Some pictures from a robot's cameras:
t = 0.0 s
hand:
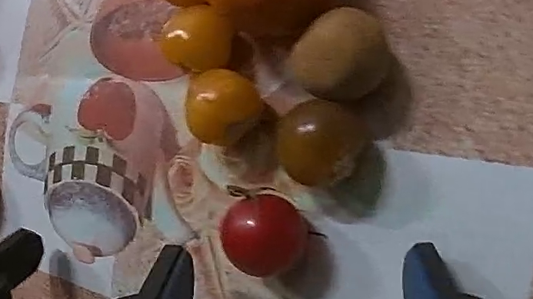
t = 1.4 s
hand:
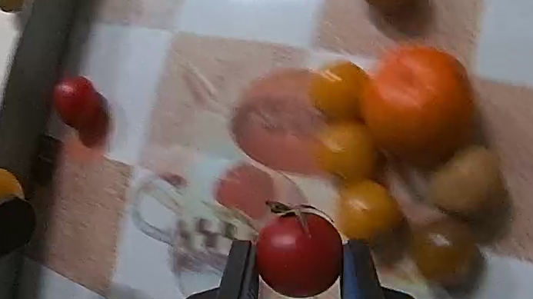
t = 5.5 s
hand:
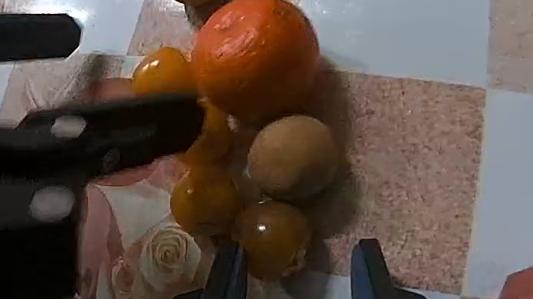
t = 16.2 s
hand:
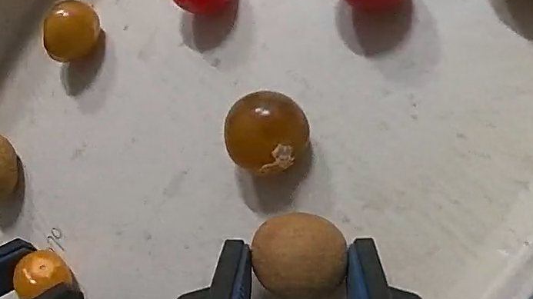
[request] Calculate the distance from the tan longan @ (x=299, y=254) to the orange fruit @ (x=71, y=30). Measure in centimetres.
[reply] roughly 11.0cm
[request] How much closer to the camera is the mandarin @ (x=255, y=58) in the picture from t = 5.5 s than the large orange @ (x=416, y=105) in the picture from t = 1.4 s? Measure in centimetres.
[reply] 2.1cm
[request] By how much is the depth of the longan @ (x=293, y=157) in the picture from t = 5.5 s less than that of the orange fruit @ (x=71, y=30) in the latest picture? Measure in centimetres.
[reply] 2.8cm
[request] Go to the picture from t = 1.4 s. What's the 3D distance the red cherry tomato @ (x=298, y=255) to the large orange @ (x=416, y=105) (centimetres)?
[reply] roughly 6.1cm
